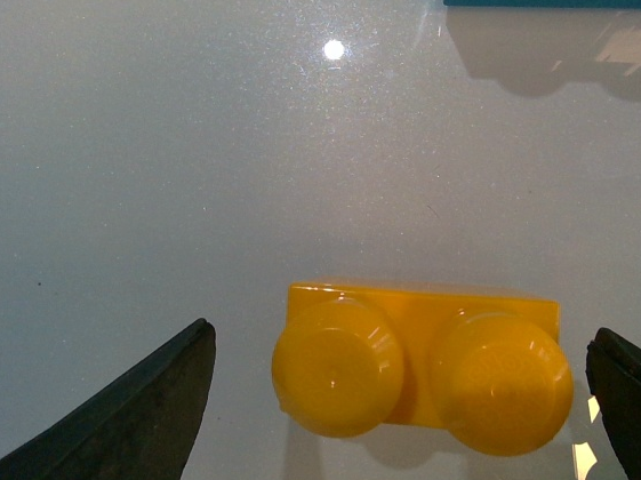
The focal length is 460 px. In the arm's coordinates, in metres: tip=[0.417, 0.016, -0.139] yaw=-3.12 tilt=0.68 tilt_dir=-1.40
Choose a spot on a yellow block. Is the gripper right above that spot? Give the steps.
Yellow block: at (421, 376)
Where the gripper would land: (397, 339)
Gap right in the picture ≈ 0.005 m
Gap up in the picture ≈ -0.007 m
Picture right, in the arm's axes = (cos(yaw), sin(yaw)) = (cos(-3.12), sin(-3.12)) = (-1.000, -0.022)
Picture up, in the arm's axes = (-sin(yaw), cos(yaw)) = (0.022, -1.000)
Move = gap right · picture right + gap up · picture up = 0.005 · (-1.000, -0.022) + (-0.007) · (0.022, -1.000) = (-0.005, 0.007) m
Goal = tip + move = (0.417, 0.016) + (-0.005, 0.007) = (0.412, 0.023) m
Length of the move = √((-0.005)² + 0.007²) = 0.009 m
Lined up (within 0.02 m)? 0.009 < 0.02, so yes
